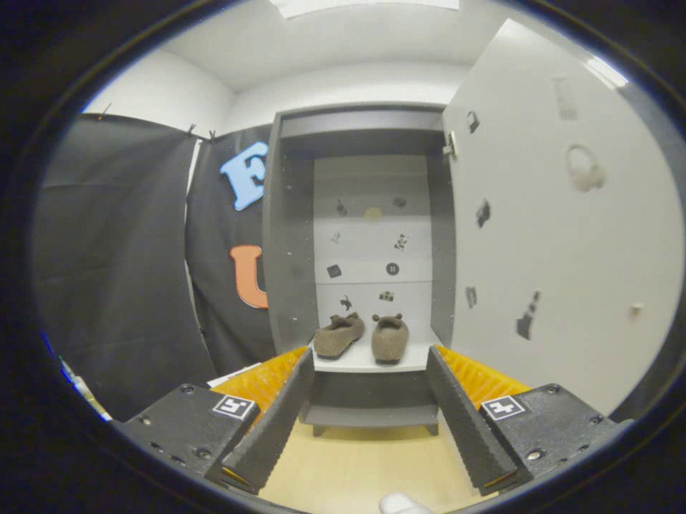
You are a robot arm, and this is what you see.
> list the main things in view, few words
open cabinet, pair of shoes, wall letters, black curtain, gripper jaws
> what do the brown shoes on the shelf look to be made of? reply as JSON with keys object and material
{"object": "brown shoes", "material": "soft fabric or felt"}
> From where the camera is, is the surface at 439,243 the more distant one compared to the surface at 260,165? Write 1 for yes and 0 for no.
0
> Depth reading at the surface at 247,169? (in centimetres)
101.4
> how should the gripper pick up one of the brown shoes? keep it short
gently pinch its sides, don't crush it
